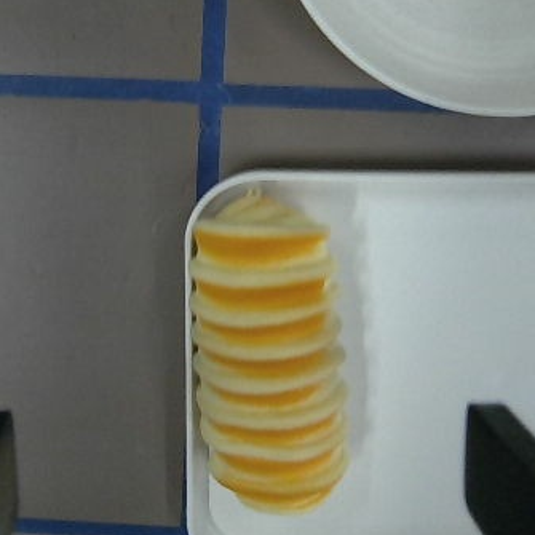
### Quick check: fingertips to the plate located at (487, 13), along the approach axis, how far?
[a] 16.2cm [b] 11.5cm [c] 22.9cm [d] 32.3cm
a

### distance left right from fingers to the plate located at (487, 13)?
[a] 11.6cm to the right [b] 11.6cm to the left
a

### Give the vertical distance between the gripper's pointing direction and the plate located at (487, 13) in the hand-mounted camera view.
[a] 10.1cm up [b] 10.1cm down
a

